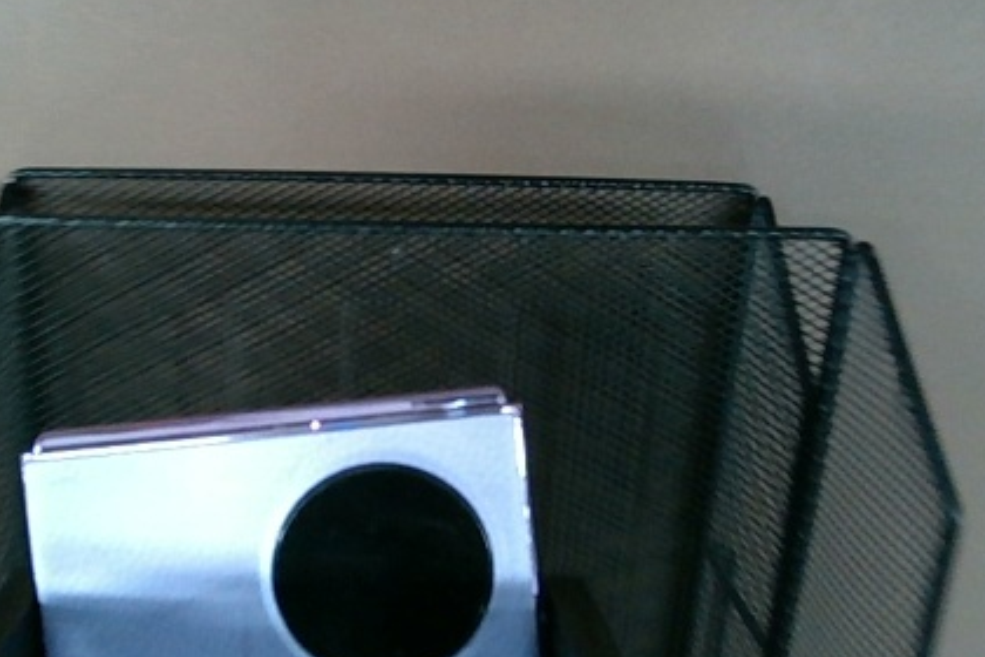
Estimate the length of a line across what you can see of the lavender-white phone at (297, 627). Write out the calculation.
Real span ≈ 7.4 cm
Edges: (47, 652), (535, 604)
Apparent span = √((535 - 47)² + (652 - 604)²) = 490 px
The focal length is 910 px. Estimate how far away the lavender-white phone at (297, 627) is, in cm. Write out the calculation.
Distance from the camera = focal length × real span / apparent span = 910 × 7.4 / 490 = 13.7 cm
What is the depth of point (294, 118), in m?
0.287
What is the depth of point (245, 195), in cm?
29.2
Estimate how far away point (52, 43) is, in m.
0.279
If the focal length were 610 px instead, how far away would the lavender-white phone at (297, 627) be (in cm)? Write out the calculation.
Distance from the camera = focal length × real span / apparent span = 610 × 7.4 / 490 = 9.2 cm
